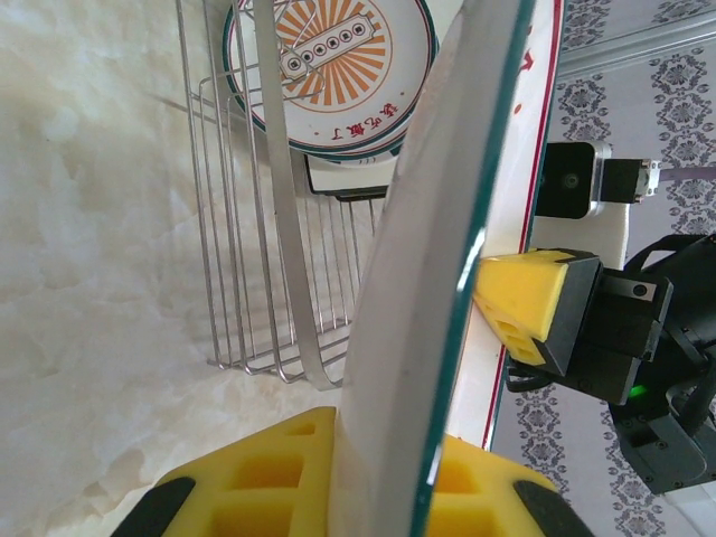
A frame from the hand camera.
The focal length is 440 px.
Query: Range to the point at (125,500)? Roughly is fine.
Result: approx. 0.25m
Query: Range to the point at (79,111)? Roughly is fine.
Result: approx. 0.26m
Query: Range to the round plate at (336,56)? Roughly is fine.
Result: approx. 0.38m
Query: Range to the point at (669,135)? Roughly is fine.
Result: approx. 0.68m
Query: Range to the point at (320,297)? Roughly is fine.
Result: approx. 0.51m
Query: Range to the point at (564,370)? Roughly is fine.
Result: approx. 0.20m
